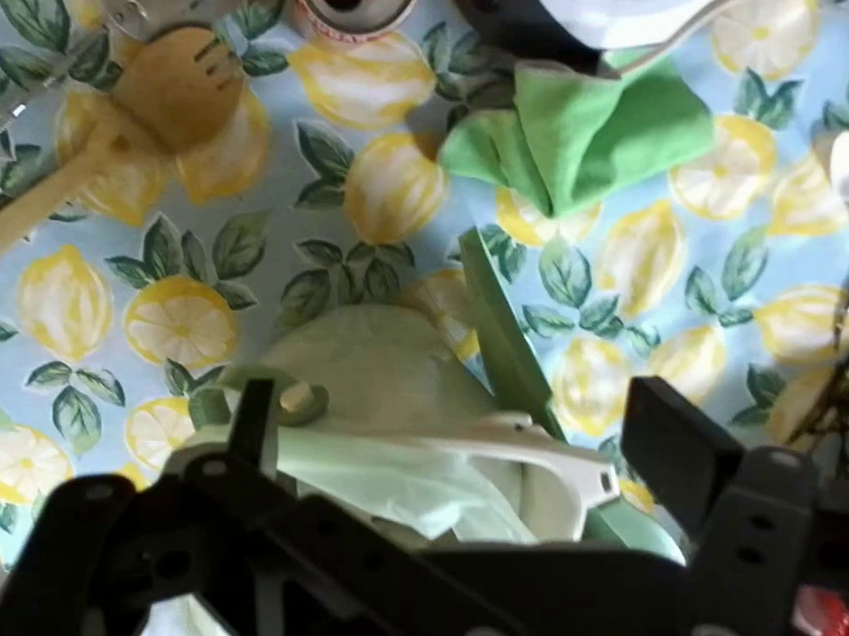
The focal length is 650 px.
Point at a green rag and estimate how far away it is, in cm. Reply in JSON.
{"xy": [594, 133], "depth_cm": 40.6}
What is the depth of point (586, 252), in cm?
47.3
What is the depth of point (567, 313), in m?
0.491
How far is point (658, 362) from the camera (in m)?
0.509
